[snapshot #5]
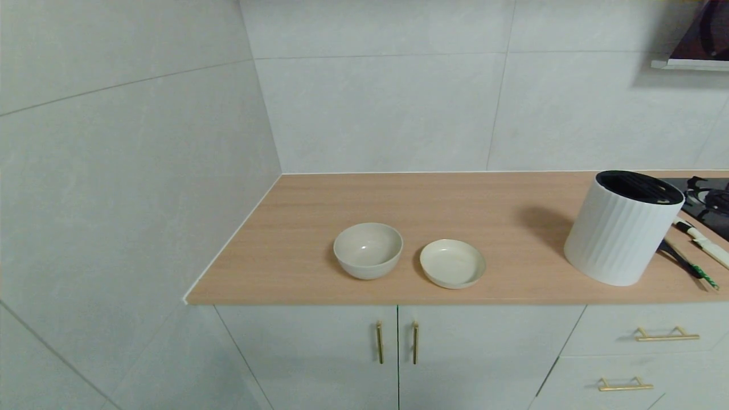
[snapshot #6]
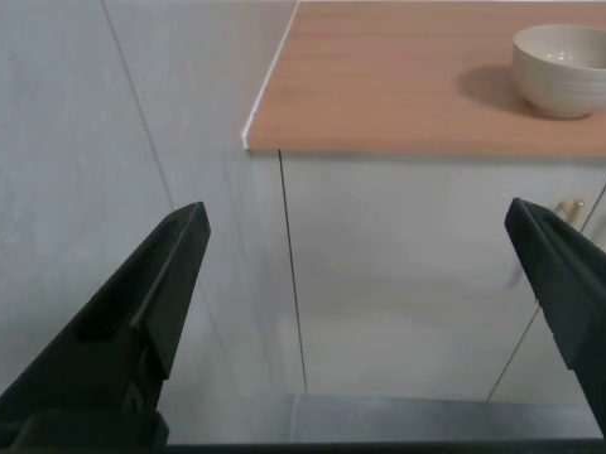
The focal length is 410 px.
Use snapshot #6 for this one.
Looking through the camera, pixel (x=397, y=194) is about 49.0 centimeters away.
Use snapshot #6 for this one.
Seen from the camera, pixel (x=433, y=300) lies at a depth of 62.1 centimeters.
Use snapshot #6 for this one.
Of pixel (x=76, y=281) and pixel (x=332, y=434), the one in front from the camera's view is pixel (x=76, y=281).
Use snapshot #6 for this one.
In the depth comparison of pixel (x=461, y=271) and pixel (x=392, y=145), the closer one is pixel (x=392, y=145).
